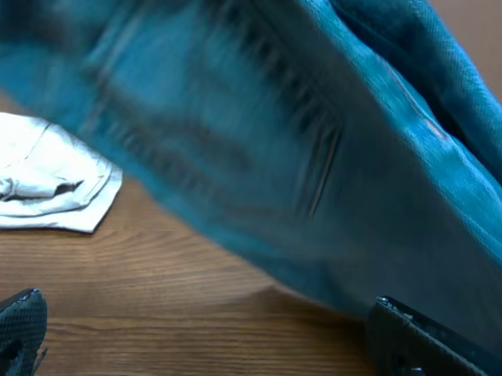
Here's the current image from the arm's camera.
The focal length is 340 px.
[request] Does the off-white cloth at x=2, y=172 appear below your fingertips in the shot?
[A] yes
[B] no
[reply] [B]
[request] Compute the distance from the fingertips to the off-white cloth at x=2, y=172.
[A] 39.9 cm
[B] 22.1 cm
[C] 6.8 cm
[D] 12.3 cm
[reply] [A]
